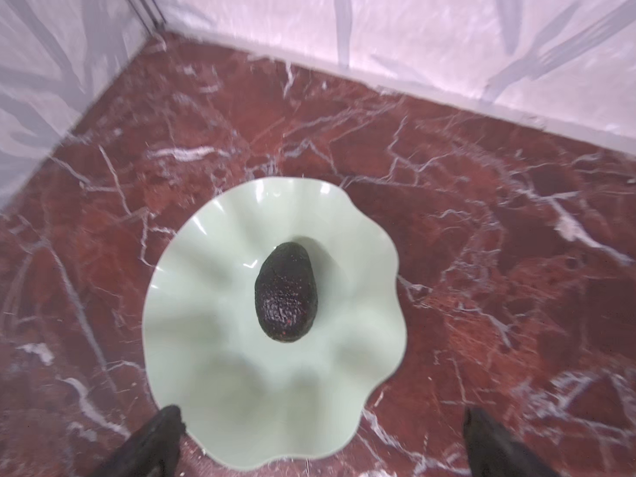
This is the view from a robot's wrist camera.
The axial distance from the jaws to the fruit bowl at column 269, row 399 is 4.5 in.
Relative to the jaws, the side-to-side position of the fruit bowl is 1.6 in left.
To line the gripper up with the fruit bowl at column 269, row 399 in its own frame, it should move 1.6 in left and 5.4 in down.
